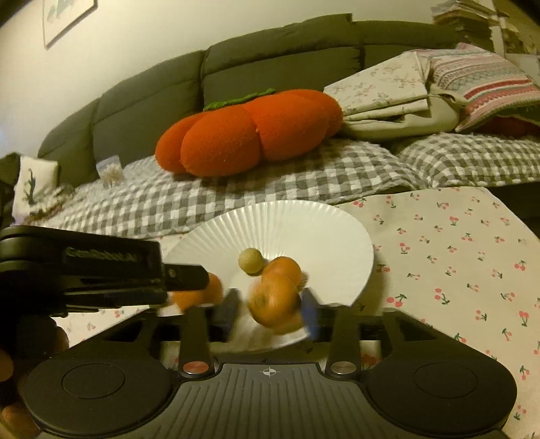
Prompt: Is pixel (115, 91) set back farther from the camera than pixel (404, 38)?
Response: Yes

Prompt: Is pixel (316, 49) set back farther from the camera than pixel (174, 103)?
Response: No

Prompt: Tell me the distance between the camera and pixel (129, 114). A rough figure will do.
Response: 834 millimetres

